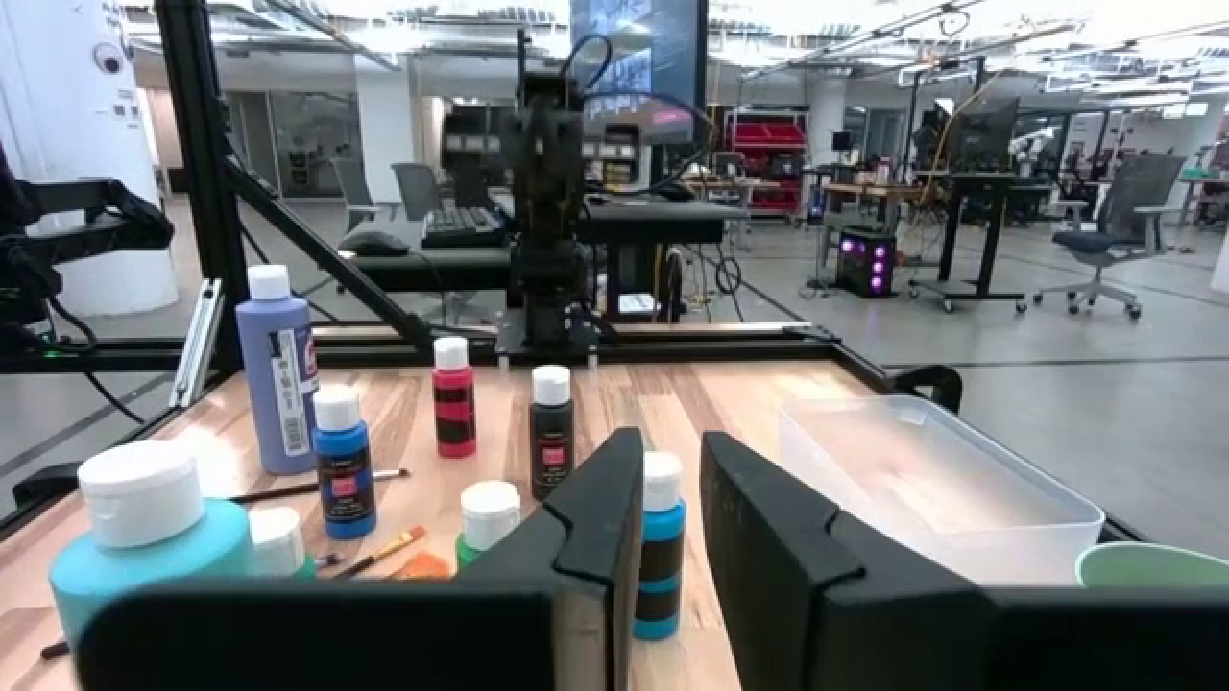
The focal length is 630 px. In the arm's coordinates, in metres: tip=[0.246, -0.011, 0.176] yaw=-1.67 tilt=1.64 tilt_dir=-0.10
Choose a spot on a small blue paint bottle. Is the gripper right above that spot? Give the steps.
Small blue paint bottle: at (659, 595)
Going straight down, the gripper lands: below the picture
Gap right in the picture ~ 0.017 m
Gap up in the picture ~ 0.180 m
Picture right, in the arm's axes = (cos(yaw), sin(yaw)) = (cos(-1.67), sin(-1.67)) = (-0.099, -0.995)
Picture up, in the arm's axes = (-sin(yaw), cos(yaw)) = (0.995, -0.099)
Move = gap right * picture right + gap up * picture up = 0.017 * (-0.099, -0.995) + 0.180 * (0.995, -0.099) = (0.177, -0.035) m
Goal = tip + move = (0.246, -0.011) + (0.177, -0.035) = (0.423, -0.046) m
Length of the move = sqrt(0.177**2 + (-0.035)**2) = 0.180 m
Lined up (within 0.02 m)? 0.180 >= 0.02, so no
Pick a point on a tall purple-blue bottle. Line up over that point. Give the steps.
Tall purple-blue bottle: at (275, 315)
Going straight down, the gripper lands: below the picture
Gap right in the picture ~ -0.263 m
Gap up in the picture ~ 0.355 m
Picture right, in the arm's axes = (cos(yaw), sin(yaw)) = (cos(-1.67), sin(-1.67)) = (-0.099, -0.995)
Picture up, in the arm's axes = (-sin(yaw), cos(yaw)) = (0.995, -0.099)
Move = gap right * picture right + gap up * picture up = -0.263 * (-0.099, -0.995) + 0.355 * (0.995, -0.099) = (0.379, 0.227) m
Goal = tip + move = (0.246, -0.011) + (0.379, 0.227) = (0.625, 0.216) m
Length of the move = sqrt(0.379**2 + 0.227**2) = 0.442 m
Lined up already (within 0.02 m)? 0.442 >= 0.02, so no
